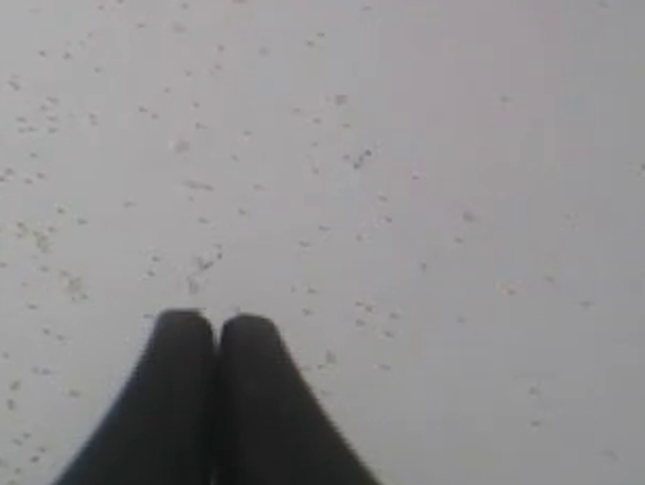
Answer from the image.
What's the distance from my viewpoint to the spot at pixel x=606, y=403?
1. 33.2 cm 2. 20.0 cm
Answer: 1. 33.2 cm
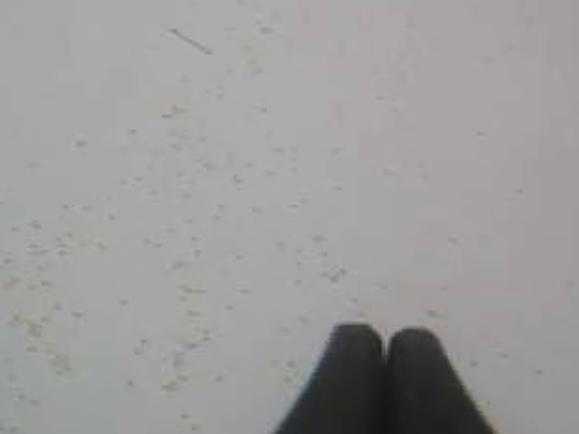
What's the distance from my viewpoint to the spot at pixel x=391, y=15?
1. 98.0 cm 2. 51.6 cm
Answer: 2. 51.6 cm
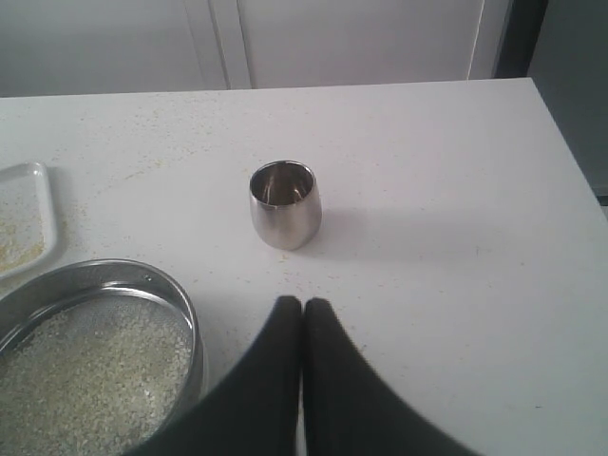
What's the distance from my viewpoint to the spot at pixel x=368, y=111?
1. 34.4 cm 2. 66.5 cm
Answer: 2. 66.5 cm
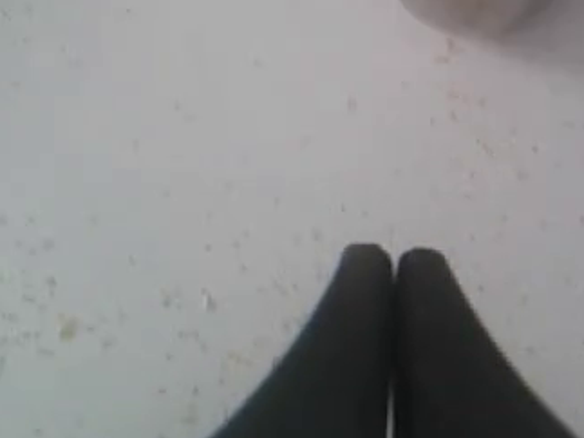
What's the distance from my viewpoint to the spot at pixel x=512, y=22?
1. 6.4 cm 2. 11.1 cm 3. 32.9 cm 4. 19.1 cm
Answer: 3. 32.9 cm
